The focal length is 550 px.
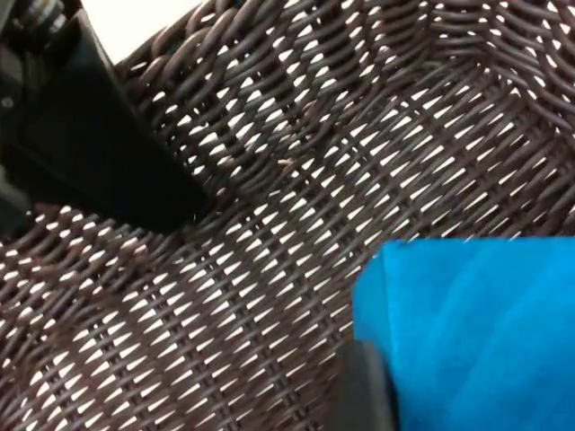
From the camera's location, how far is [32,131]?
0.470ft

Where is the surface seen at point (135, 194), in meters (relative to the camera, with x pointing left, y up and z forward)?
(0.049, 0.012, 0.177)

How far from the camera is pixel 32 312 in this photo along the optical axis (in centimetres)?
22.3

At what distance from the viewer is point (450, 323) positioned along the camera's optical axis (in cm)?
10.1

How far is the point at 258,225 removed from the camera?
231 mm

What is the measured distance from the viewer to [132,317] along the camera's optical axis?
229mm

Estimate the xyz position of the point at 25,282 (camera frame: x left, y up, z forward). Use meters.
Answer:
(0.102, -0.020, 0.215)

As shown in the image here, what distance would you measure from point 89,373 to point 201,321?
0.166 ft

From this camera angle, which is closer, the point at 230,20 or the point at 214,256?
the point at 230,20

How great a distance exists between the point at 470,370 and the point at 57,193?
0.123 m

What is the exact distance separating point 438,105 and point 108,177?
140 mm

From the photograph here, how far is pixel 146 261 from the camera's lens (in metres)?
0.230

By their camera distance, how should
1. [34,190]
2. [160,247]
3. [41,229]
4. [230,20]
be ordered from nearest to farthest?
1. [34,190]
2. [230,20]
3. [41,229]
4. [160,247]

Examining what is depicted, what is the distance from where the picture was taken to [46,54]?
5.76 inches

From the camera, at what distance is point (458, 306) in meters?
0.102

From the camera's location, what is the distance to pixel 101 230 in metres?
0.215

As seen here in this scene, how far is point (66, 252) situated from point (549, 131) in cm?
19.5

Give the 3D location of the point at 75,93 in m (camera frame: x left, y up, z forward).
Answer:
(0.056, 0.037, 0.148)

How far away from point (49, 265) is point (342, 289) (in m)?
0.115

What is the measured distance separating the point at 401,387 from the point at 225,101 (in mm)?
134

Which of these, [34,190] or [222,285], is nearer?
[34,190]

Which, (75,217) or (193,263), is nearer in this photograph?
(75,217)

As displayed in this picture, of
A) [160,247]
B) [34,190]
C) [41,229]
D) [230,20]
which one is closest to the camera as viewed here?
[34,190]
